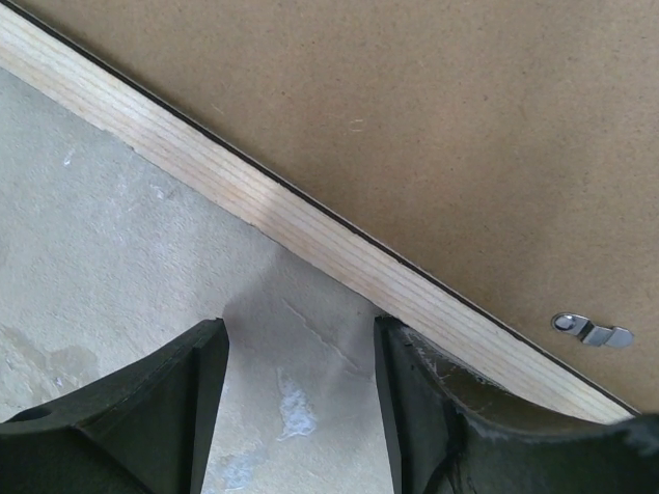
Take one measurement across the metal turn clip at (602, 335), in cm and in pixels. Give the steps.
Real size ≈ 2.7 cm
Edges: (551, 321), (631, 343)
Size in pixels = √((631 - 551)² + (343 - 321)²) = 83 px
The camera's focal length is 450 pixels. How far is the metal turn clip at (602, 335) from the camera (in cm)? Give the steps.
Distance = focal length × real size / size in pixels = 450 × 2.7 / 83 = 14.6 cm
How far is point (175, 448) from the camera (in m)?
0.098
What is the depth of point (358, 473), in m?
0.169
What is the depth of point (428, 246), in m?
0.135
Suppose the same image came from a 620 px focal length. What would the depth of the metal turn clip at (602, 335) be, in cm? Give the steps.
Distance = focal length × real size / size in pixels = 620 × 2.7 / 83 = 20.2 cm
